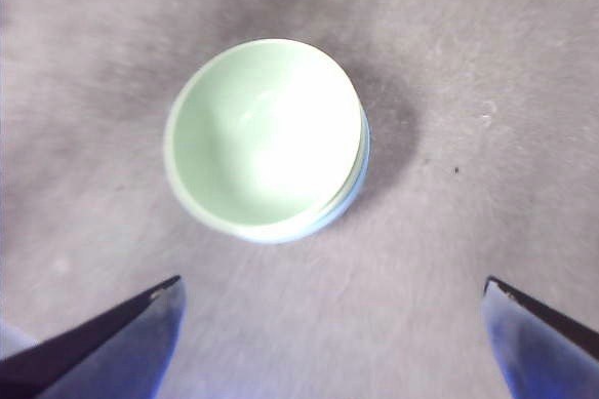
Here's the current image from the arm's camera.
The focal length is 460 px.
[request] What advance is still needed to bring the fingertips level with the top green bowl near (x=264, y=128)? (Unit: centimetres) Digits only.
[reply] 26.4
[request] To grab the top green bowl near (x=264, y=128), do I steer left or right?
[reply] left
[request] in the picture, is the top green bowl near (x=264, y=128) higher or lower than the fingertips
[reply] higher
